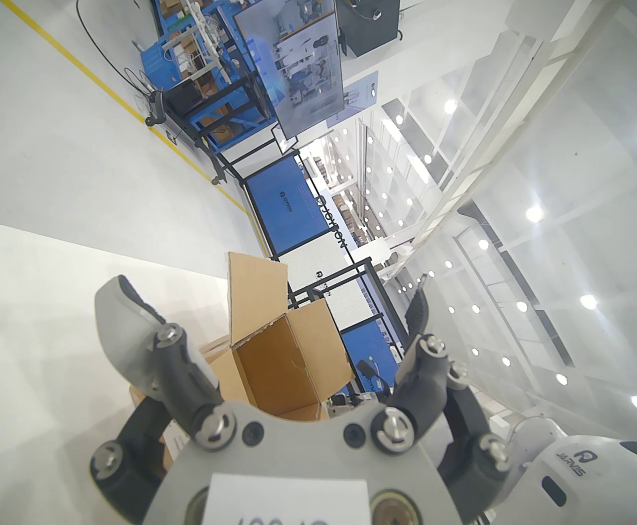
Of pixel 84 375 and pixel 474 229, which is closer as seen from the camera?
pixel 84 375

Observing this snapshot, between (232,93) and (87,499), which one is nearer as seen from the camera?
(87,499)

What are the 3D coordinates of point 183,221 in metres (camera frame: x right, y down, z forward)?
(-0.941, -0.345, 1.832)

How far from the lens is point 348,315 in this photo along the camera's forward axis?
3175mm

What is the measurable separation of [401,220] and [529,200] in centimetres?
264.5

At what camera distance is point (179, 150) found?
2.276m

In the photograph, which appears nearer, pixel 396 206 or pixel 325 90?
pixel 325 90

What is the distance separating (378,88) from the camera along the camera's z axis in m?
3.317

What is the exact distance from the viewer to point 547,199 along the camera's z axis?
3695mm

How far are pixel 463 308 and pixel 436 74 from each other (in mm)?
5187

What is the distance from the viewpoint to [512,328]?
5.128 meters

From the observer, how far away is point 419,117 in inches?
170.49

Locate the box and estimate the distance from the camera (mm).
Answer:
[278,353], 581 mm

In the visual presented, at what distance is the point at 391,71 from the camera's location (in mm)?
3102

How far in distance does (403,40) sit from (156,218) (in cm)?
361.6

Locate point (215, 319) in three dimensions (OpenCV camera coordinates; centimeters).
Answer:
(-21.9, 13.0, 58.1)

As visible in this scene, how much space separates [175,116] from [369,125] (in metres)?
4.187

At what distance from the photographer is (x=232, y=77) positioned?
8.172 feet
